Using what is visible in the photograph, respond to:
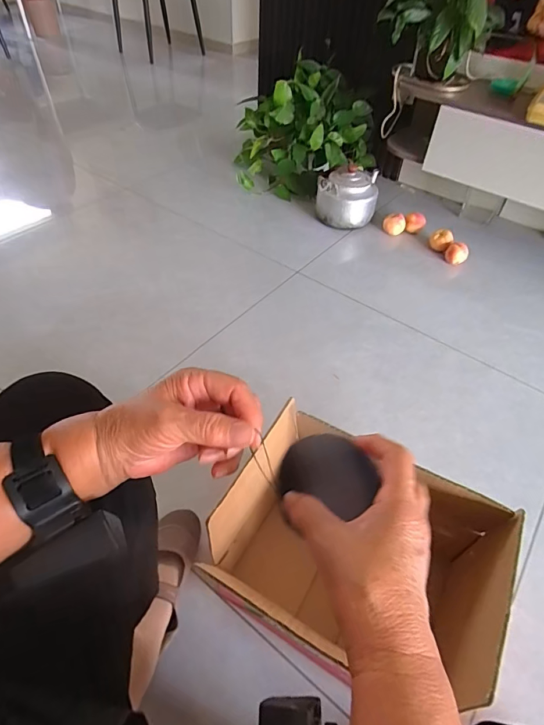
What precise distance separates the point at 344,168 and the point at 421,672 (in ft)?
4.776

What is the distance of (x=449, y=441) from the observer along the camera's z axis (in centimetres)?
88.5

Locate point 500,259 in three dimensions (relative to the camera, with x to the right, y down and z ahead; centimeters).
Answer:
(75.4, -33.9, 138.2)

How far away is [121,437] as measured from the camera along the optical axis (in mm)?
293

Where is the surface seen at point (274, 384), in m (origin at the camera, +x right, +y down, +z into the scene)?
(0.005, 0.053, 0.988)

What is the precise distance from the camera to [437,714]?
0.194 metres

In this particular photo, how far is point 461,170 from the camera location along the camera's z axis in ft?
4.393

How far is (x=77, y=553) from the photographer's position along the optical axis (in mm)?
292

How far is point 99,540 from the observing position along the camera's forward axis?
29.6 centimetres

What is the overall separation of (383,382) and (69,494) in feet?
2.657

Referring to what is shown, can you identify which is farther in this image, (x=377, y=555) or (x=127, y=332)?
(x=127, y=332)

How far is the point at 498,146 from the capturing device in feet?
4.070

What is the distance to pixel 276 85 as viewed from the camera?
140.7 centimetres

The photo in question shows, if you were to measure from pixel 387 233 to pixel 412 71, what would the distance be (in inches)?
18.73

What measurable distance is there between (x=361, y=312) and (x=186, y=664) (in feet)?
2.895

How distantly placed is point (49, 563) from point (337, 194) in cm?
133.9

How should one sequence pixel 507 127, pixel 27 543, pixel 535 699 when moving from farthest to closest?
pixel 507 127 > pixel 535 699 > pixel 27 543

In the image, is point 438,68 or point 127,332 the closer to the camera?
point 127,332

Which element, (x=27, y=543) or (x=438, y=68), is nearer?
(x=27, y=543)

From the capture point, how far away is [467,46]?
43.93 inches

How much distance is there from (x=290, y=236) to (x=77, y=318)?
0.709 meters

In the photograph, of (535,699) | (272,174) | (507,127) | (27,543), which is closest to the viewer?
(27,543)

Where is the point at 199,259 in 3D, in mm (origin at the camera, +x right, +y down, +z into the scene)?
(-225, -321, 1302)
